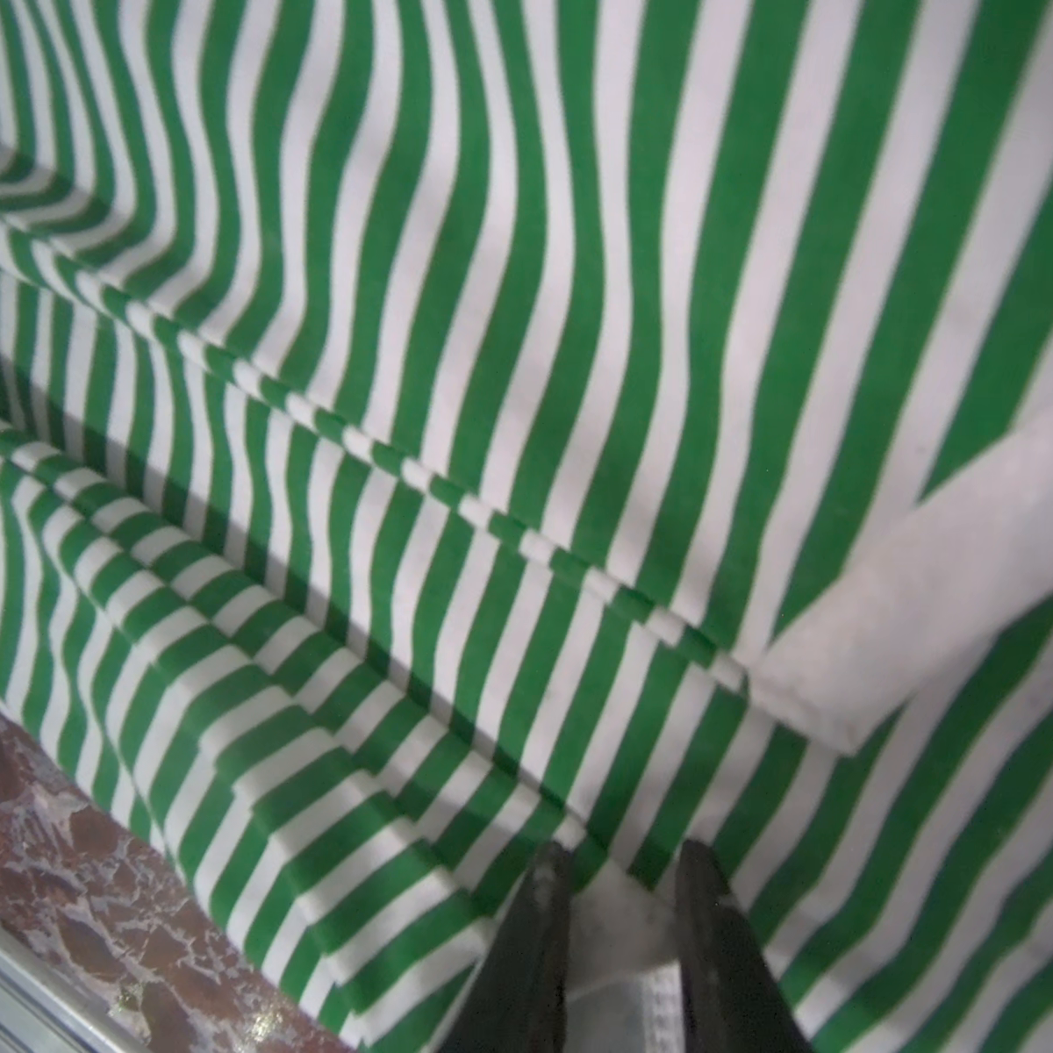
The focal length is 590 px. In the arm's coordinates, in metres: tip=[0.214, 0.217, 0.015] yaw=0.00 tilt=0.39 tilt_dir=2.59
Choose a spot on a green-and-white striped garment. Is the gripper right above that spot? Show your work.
Green-and-white striped garment: at (383, 367)
Where the gripper would land: (609, 867)
Gap right in the image ≈ -0.034 m
Gap up in the image ≈ 0.072 m
Image right, in the arm's axes = (cos(yaw), sin(yaw)) = (cos(0.00), sin(0.00)) = (1.000, 0.000)
Image up, in the arm's axes = (-sin(yaw), cos(yaw)) = (0.000, 1.000)
Move = gap right × image right + gap up × image up = -0.034 × (1.000, 0.000) + 0.072 × (0.000, 1.000) = (-0.034, 0.072) m
Target = tip + move = (0.214, 0.217) + (-0.034, 0.072) = (0.180, 0.289) m
Length of the move = √((-0.034)² + 0.072²) = 0.080 m
Lined up (within 0.02 m)? 0.080 ≥ 0.02, so no
